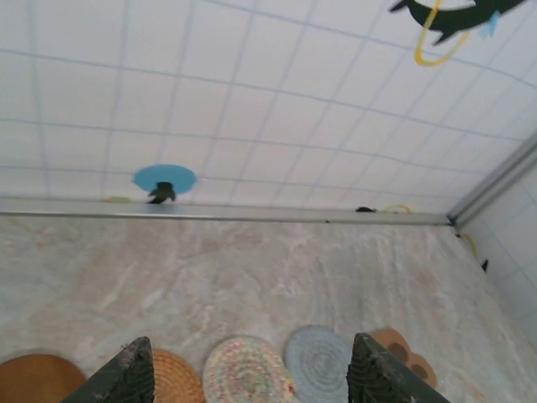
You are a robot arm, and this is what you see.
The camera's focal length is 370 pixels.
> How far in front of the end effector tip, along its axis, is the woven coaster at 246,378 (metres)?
0.217 m
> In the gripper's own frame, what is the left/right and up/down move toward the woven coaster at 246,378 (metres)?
Left 0.003 m, then down 0.265 m
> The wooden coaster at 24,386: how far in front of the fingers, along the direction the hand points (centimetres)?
16.0 cm
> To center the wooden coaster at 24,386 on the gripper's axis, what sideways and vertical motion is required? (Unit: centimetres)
Left 20.5 cm, then down 21.0 cm
